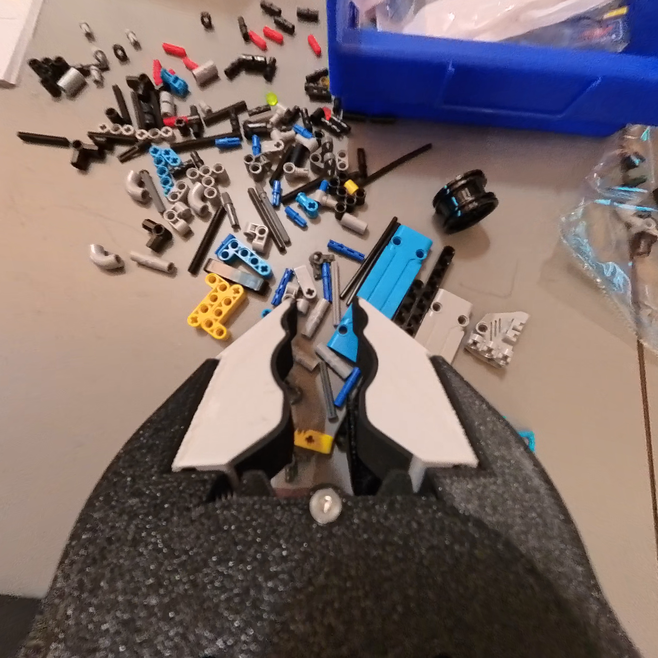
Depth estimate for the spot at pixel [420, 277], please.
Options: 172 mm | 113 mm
172 mm
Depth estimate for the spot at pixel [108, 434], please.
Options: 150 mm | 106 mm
150 mm
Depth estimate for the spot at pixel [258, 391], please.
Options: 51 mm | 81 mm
81 mm
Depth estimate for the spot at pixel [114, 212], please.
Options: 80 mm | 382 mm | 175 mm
175 mm
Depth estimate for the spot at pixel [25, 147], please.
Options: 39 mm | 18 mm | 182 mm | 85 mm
182 mm
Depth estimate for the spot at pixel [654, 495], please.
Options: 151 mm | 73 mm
151 mm
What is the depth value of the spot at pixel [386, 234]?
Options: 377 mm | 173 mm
173 mm
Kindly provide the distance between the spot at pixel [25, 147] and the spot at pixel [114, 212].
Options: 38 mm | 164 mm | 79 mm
79 mm
